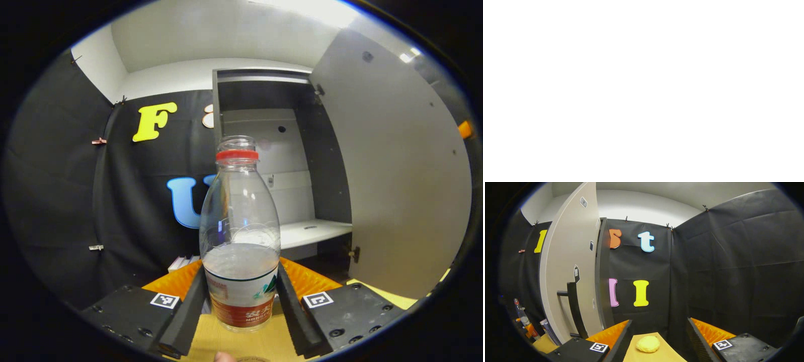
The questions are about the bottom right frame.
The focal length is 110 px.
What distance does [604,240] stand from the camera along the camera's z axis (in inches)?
21.15

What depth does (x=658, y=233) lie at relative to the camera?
1.225 metres

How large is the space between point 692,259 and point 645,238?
580mm

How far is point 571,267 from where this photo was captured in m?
0.207

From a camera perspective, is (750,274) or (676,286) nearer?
(750,274)

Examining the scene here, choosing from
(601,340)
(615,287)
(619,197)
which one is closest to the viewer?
(601,340)

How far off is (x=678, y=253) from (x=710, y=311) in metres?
0.759

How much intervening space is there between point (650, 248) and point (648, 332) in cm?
111.9

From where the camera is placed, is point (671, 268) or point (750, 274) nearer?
point (750, 274)

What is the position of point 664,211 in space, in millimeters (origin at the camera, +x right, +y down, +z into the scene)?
(324, -1230, 1619)

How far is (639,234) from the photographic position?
1.134 metres

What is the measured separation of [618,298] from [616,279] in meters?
0.216

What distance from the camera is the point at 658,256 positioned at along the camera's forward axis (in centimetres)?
119.9

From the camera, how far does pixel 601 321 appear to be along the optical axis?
0.433 metres

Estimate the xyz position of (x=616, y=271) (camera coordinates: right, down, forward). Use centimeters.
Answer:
(-28.2, -0.7, 104.7)

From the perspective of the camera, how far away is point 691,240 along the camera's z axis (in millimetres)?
922

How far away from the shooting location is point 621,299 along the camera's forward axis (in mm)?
1048

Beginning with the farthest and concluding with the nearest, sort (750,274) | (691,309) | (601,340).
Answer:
(691,309), (750,274), (601,340)

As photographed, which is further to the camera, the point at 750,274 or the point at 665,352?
the point at 665,352

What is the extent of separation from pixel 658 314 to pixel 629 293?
0.444 metres

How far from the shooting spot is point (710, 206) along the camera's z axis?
5.880 feet

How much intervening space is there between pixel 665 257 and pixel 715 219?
0.742 metres

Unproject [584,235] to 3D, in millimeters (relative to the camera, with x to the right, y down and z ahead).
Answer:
(-190, -124, 274)
